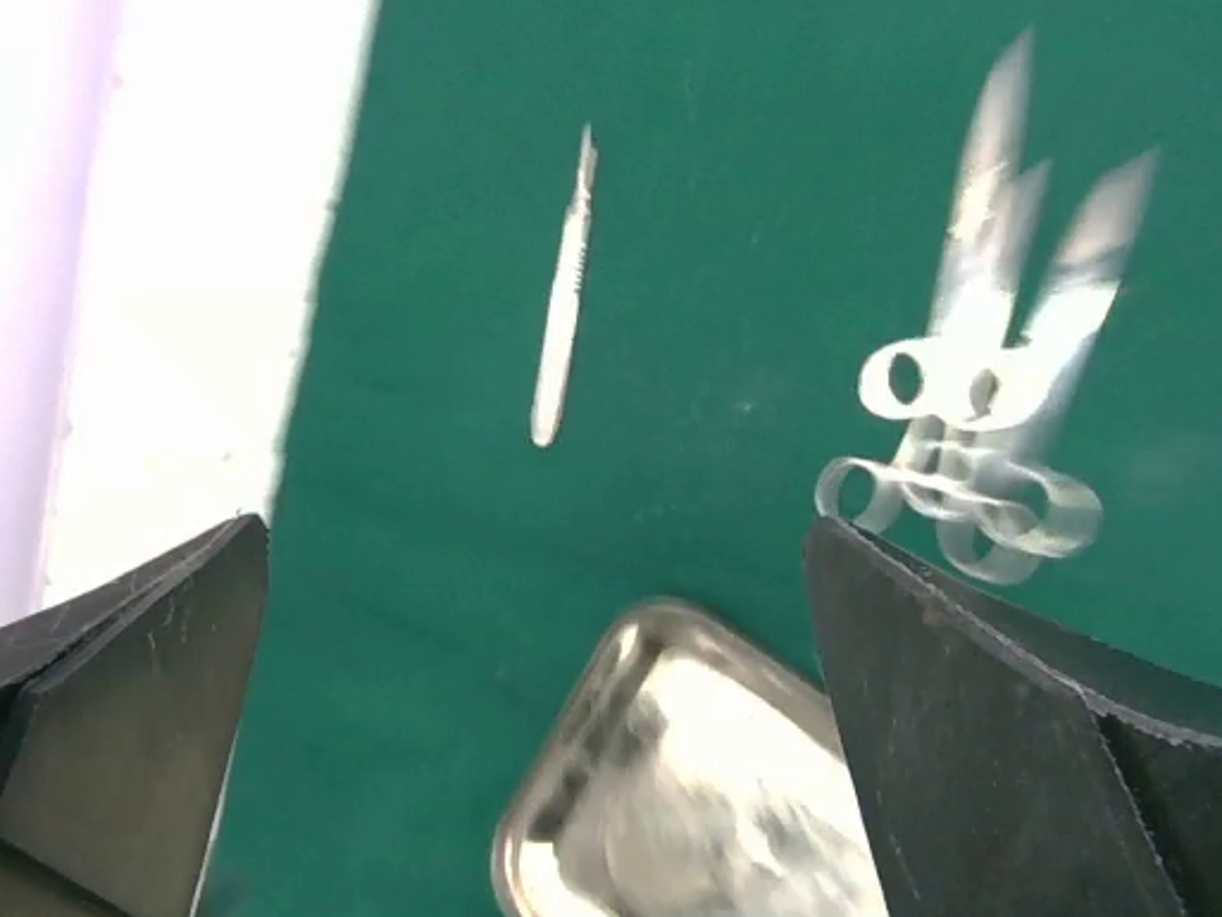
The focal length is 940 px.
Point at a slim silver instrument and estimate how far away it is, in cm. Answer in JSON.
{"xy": [580, 213], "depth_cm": 42.1}
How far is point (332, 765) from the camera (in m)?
0.470
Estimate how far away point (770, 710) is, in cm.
36.9
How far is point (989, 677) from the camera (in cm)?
8.8
